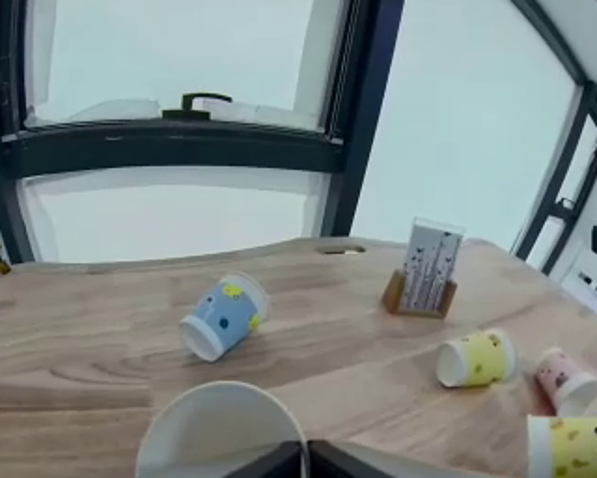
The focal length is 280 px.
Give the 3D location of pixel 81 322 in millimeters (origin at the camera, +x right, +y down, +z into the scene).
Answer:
(-271, 92, 286)

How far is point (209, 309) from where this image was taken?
0.265 metres

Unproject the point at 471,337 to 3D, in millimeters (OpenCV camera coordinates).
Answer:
(208, 110, 291)

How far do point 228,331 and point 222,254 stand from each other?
252 millimetres

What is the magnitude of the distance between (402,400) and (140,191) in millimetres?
740

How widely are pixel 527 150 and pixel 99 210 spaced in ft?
6.270

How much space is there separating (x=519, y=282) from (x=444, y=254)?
16.60 inches

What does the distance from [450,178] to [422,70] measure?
464 mm

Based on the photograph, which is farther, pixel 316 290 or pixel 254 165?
pixel 254 165

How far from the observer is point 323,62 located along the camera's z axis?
77.4cm

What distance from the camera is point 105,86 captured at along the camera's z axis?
0.584 m

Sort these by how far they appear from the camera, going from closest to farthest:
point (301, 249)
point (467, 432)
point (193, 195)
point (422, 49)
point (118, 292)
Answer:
point (467, 432) → point (118, 292) → point (301, 249) → point (193, 195) → point (422, 49)

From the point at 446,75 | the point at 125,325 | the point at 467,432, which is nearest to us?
the point at 467,432

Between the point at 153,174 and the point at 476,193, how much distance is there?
134.9 cm

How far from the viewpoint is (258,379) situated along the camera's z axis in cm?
26.1

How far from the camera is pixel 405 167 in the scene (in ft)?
3.288

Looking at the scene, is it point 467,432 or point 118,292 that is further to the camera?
point 118,292

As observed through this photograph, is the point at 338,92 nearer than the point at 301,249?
No

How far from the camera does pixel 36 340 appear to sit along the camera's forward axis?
0.797 ft

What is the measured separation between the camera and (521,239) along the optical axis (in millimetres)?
1687

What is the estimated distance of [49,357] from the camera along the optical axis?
228 millimetres

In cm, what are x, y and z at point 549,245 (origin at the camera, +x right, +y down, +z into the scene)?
(217.6, -4.4, 200.4)

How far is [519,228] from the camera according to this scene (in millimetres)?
1638
